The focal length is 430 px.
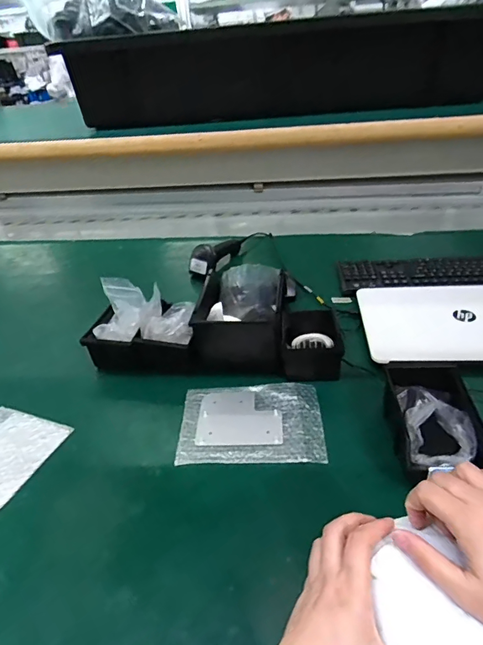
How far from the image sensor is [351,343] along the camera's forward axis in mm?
797

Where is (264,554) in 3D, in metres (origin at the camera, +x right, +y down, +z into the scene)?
(0.028, 0.274, 0.507)

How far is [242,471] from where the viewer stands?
60.3 centimetres

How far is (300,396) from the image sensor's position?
71.4cm

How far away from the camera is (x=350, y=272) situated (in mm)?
1013

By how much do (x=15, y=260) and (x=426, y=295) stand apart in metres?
1.092

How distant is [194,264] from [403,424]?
0.652 m

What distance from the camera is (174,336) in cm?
78.0

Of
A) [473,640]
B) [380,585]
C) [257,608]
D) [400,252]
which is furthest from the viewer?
[400,252]

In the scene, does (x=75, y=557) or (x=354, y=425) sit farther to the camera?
(x=354, y=425)

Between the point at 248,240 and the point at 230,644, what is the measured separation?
1.014 metres

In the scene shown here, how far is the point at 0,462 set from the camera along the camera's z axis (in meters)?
0.653

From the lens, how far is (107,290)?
780 mm

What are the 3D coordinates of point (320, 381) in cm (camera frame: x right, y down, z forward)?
(13.6, 10.2, 74.3)

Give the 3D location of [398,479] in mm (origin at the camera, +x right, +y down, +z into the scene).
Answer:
(201, 201, 550)

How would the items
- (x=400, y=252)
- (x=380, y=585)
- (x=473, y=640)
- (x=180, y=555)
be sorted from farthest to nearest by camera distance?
1. (x=400, y=252)
2. (x=180, y=555)
3. (x=380, y=585)
4. (x=473, y=640)

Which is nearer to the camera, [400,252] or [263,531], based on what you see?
[263,531]

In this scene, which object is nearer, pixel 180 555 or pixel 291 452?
pixel 180 555

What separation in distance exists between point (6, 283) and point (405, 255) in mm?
1186

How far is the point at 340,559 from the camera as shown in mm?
330

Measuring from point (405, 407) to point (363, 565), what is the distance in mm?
348

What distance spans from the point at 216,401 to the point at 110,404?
0.601 feet

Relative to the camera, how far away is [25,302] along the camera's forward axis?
1.097 m
